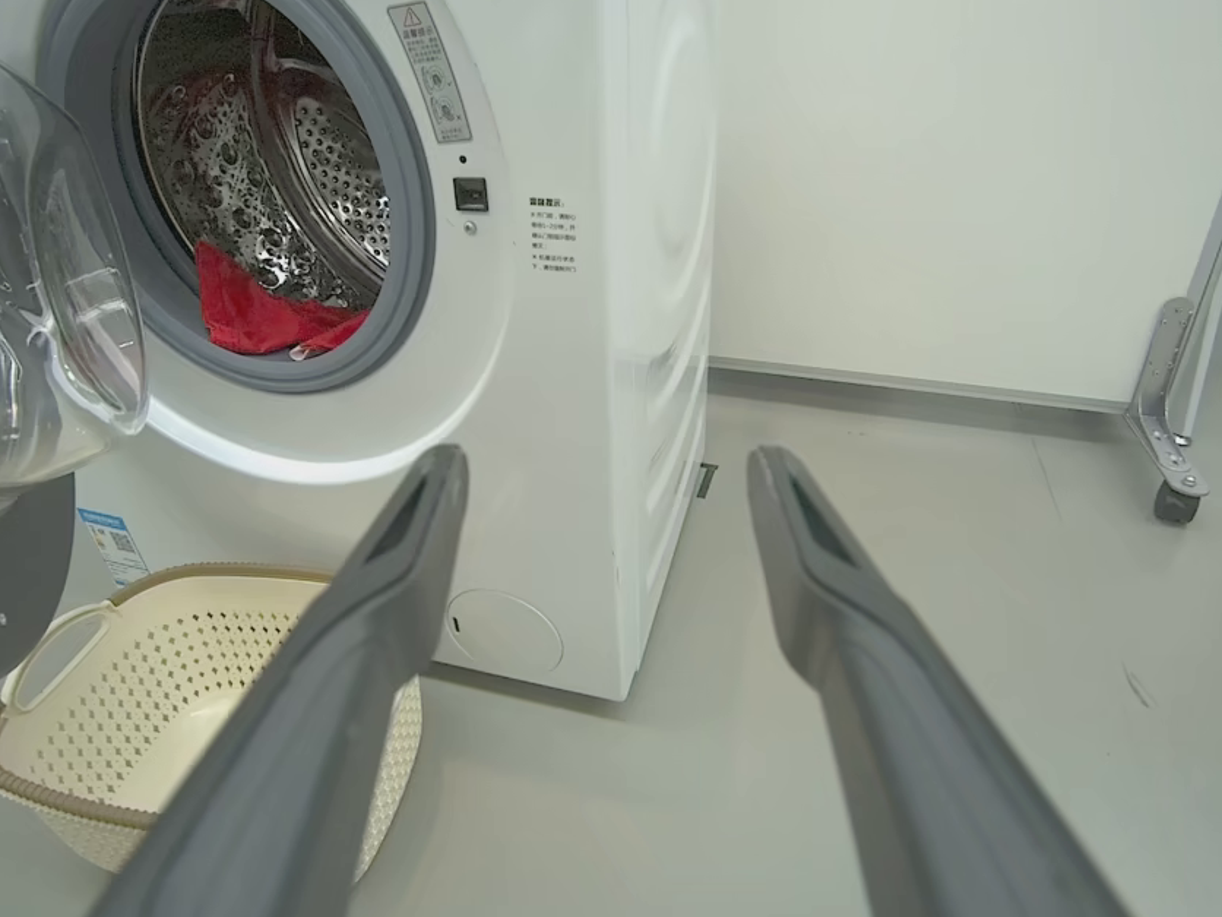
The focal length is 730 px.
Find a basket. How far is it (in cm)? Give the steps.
Pixel: (84, 752)
Edges: (36, 811), (214, 564)
Apparent size = sqrt((214 - 36)**2 + (811 - 564)**2) = 304 px
Real size ~ 22.9 cm
Depth = focal length * real size / apparent size = 730 * 22.9 / 304 = 55.0 cm
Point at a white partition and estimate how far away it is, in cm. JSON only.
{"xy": [990, 125], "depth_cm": 83.2}
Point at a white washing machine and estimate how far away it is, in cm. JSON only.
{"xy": [579, 316], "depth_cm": 45.8}
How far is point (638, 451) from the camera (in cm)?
55.4
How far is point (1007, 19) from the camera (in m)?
0.775
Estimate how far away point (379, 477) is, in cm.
57.6
